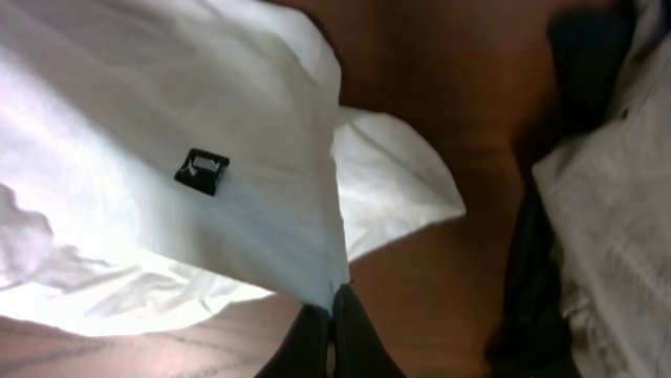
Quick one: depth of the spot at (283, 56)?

approx. 24.0 centimetres

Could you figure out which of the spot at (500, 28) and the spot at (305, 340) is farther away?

the spot at (500, 28)

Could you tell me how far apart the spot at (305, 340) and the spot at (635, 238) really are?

approx. 30.1 centimetres

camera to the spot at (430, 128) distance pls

approx. 29.0 centimetres

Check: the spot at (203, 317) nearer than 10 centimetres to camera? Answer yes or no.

no

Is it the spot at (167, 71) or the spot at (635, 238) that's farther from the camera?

the spot at (635, 238)

